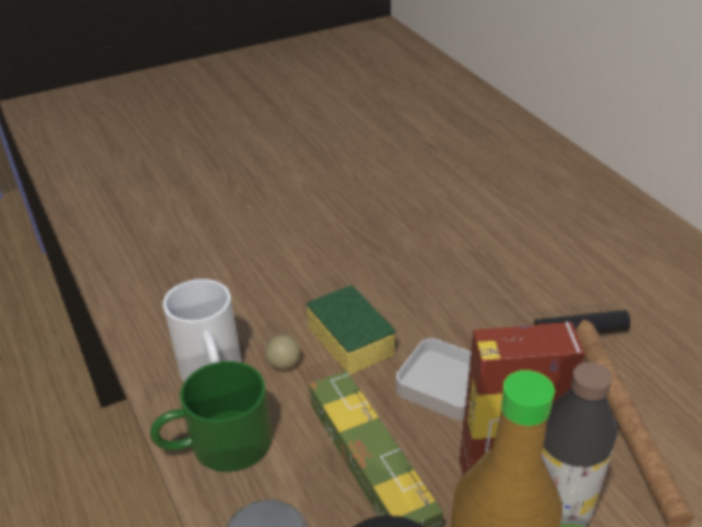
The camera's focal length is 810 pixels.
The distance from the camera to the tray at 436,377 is 89.8 centimeters.
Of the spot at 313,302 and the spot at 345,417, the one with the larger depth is the spot at 313,302.
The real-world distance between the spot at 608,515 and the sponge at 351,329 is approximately 33.9 centimeters.
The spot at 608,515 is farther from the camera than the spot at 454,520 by 20.2 centimeters.
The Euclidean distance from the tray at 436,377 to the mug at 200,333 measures 26.5 centimeters.
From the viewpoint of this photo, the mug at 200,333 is 84.8 centimeters away.
